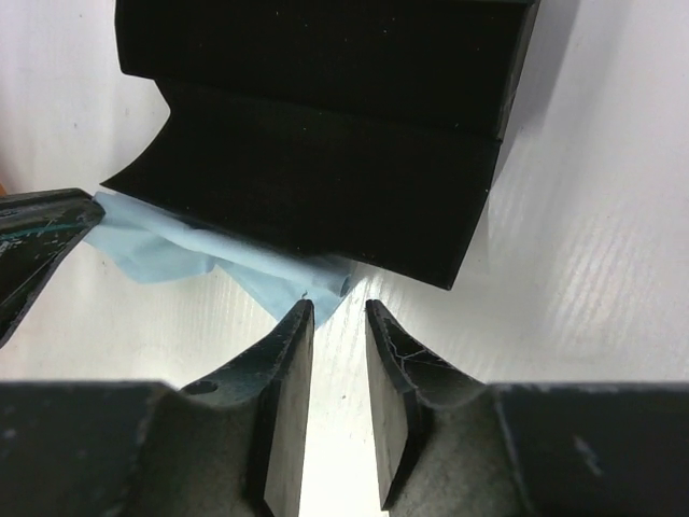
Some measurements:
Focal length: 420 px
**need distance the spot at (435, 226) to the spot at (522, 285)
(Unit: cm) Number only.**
4.0

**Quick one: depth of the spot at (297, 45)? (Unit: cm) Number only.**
16.3

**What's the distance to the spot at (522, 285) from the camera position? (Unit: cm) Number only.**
15.8

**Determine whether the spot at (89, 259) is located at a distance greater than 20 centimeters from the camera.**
Yep.

